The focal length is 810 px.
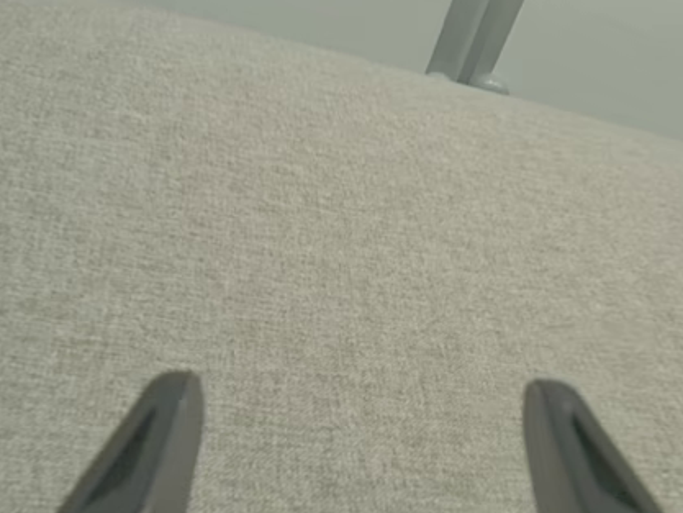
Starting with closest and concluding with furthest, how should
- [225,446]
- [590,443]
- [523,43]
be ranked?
[590,443], [225,446], [523,43]

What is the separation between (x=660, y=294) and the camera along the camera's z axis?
0.852 feet

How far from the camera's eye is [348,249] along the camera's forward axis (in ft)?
0.748

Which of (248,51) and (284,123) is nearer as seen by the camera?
(284,123)

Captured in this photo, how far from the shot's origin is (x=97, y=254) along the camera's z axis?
196mm

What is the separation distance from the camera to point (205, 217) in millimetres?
221

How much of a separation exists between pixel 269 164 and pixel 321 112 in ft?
0.168

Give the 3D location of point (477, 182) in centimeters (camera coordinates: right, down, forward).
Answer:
(4.8, -2.6, 28.7)

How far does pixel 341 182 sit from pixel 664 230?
5.07 inches

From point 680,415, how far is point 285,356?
0.360ft

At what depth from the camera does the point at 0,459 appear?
14.6 centimetres

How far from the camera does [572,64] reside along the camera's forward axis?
728mm

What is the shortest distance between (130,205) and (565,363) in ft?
0.409

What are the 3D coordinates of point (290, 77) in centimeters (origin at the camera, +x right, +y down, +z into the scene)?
(-1.9, -6.8, 32.0)

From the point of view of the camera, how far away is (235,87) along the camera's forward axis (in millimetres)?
295

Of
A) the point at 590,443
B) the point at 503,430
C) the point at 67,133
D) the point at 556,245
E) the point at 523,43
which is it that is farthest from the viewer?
the point at 523,43

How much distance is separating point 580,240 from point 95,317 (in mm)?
166

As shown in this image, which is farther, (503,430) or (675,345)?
(675,345)

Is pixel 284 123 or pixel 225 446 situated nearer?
pixel 225 446

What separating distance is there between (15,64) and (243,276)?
0.115 metres

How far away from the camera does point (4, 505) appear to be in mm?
139

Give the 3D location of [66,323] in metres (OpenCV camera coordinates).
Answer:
(-0.061, 0.015, 0.176)

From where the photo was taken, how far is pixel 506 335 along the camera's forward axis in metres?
0.218
